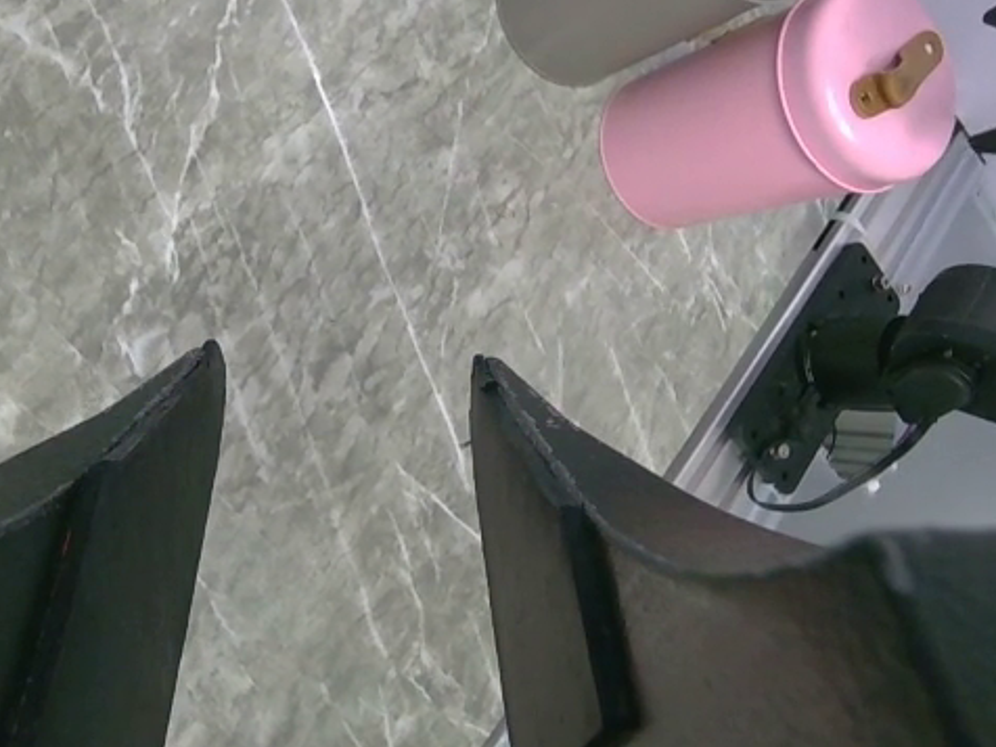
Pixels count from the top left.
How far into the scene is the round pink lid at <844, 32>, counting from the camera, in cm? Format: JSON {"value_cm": 39.2}
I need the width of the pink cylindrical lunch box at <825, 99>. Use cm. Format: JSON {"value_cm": 9.8}
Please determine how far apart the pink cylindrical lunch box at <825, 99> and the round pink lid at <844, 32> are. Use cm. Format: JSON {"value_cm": 3.5}
